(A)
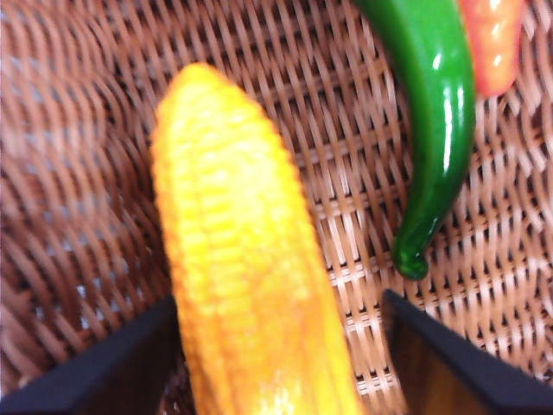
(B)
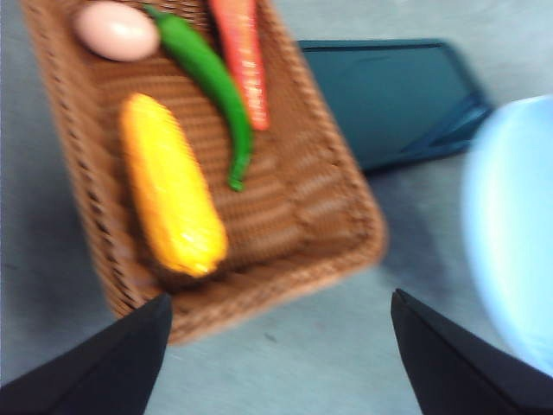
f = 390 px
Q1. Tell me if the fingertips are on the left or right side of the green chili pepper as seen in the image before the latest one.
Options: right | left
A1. left

